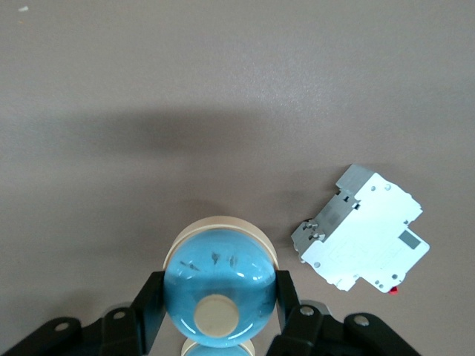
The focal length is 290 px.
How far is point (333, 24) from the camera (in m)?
0.188
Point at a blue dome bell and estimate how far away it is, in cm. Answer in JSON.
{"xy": [219, 285], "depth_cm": 12.7}
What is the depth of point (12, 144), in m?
0.201
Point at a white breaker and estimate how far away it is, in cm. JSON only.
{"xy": [364, 230], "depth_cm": 18.4}
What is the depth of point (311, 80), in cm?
19.6
